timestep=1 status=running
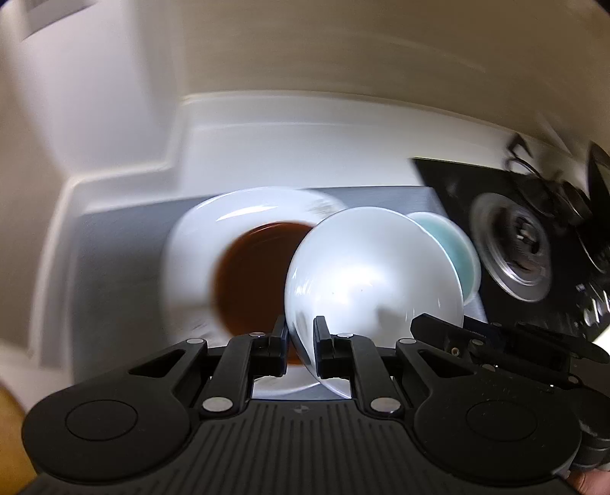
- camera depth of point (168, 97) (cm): 27.7
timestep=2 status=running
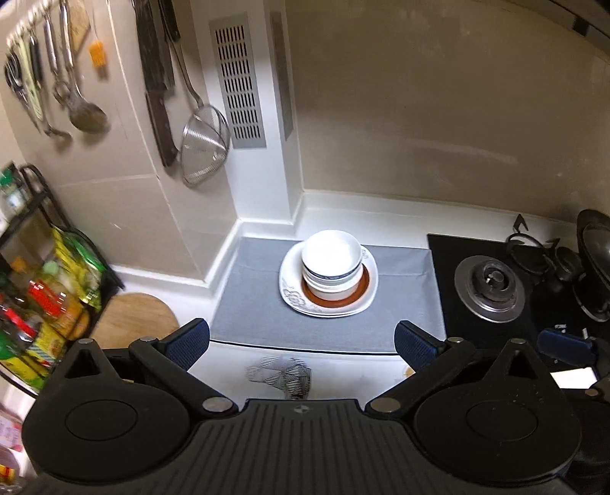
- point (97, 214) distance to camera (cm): 49.8
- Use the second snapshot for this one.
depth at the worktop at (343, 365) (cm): 49.7
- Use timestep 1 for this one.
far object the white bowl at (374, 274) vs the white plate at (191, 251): white plate
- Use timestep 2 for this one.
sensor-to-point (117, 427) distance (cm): 4.5
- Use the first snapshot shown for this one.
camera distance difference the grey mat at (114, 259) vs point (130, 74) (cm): 7.9
